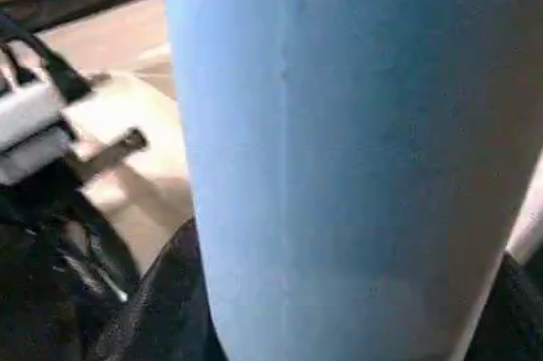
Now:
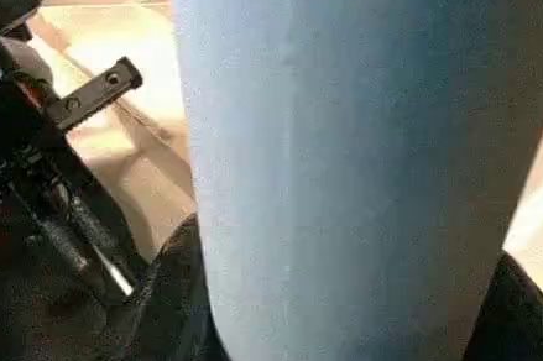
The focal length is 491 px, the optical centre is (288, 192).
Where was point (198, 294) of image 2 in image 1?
on the gripper
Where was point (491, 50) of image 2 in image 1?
on the gripper
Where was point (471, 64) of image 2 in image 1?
on the gripper
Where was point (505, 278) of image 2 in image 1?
on the gripper
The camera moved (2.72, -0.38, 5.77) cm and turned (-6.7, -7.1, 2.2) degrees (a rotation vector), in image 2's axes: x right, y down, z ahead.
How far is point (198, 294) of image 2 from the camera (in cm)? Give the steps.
In image 1: it moves with the camera, so can't triangulate
Depth by eye ≈ 7.2 cm
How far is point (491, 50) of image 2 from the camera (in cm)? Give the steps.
In image 1: it moves with the camera, so can't triangulate
Depth by eye ≈ 4.2 cm
